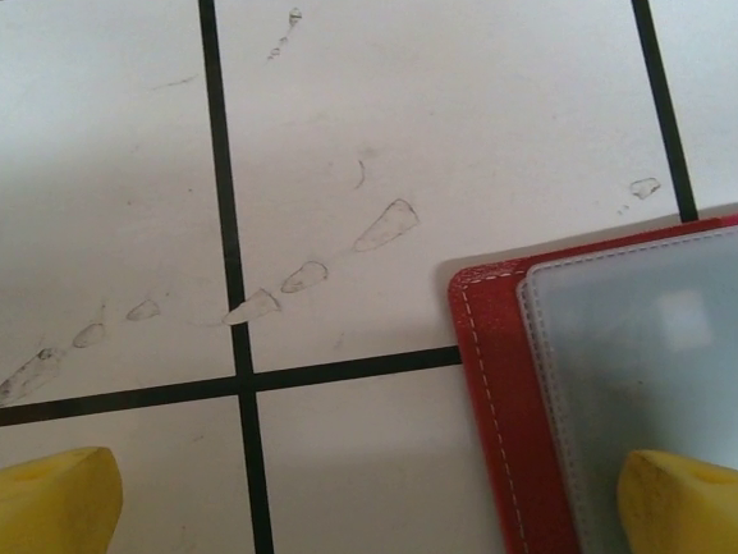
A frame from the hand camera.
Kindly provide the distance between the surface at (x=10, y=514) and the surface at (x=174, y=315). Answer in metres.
About 0.050m.

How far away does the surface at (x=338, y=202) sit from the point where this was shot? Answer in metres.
About 0.112m.

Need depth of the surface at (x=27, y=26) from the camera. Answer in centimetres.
About 12.0cm.

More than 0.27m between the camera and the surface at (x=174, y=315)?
Nope.

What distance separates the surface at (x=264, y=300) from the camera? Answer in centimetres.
About 10.9cm.

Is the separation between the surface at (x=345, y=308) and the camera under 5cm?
Nope.

